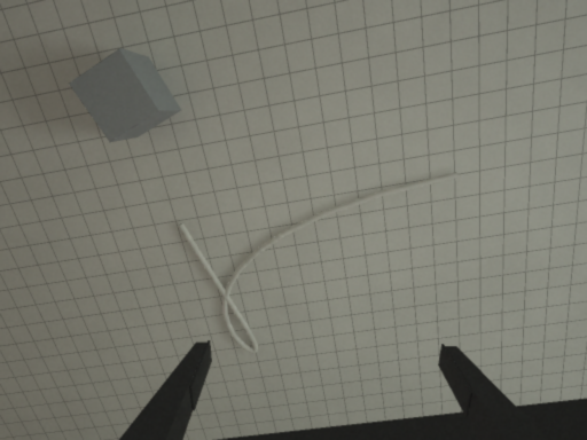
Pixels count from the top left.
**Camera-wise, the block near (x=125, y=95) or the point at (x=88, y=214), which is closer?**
Should be the block near (x=125, y=95).

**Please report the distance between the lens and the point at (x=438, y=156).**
I'd estimate 26.9 centimetres.

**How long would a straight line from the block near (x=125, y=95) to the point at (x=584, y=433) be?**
About 84.4 centimetres apart.

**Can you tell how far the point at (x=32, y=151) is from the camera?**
Depth: 27.6 centimetres.

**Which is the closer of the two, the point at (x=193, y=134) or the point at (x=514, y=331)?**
Should be the point at (x=193, y=134).

